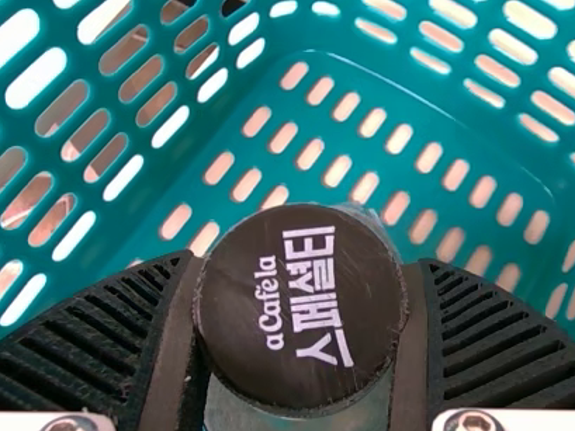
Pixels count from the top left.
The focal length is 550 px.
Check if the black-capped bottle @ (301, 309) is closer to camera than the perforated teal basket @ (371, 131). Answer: yep
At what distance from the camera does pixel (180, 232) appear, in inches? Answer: Estimated at 11.5 in.
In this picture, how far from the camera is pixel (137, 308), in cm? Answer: Looks like 10.6 cm.
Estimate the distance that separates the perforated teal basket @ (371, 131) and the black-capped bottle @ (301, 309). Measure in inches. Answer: That's roughly 8.8 in.
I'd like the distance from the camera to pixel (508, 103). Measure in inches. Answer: I'd estimate 11.0 in.
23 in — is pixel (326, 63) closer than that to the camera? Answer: yep
